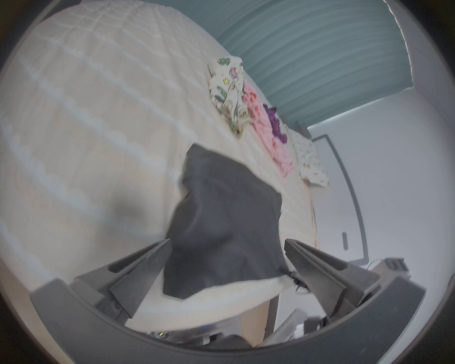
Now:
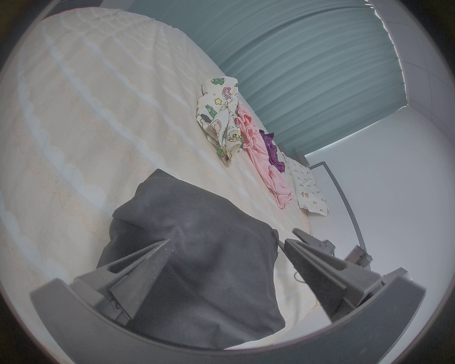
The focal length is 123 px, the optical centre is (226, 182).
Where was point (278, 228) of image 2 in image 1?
[282, 193]
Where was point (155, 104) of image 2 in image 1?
[179, 90]
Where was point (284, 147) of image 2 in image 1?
[287, 120]
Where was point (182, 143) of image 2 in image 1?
[205, 122]
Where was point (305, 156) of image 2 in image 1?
[307, 128]
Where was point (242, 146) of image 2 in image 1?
[249, 121]
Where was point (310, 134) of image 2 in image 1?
[312, 107]
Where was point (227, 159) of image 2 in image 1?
[238, 133]
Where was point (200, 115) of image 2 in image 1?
[214, 96]
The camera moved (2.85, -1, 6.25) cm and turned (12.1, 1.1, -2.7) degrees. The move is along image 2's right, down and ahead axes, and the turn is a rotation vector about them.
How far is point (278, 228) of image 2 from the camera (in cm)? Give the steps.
In image 1: (282, 193)
Lens distortion: small
With the camera's turn undone = (282, 193) rotated by (-12.1, -1.1, 2.7) degrees = (280, 223)
Shift in y = 223 - 228 = -5 px, too small to triangulate
Estimated depth ≈ 38.2 cm
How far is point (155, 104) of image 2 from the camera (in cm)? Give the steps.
In image 1: (179, 90)
Lens distortion: too large to triangulate
Estimated depth ≈ 16.2 cm
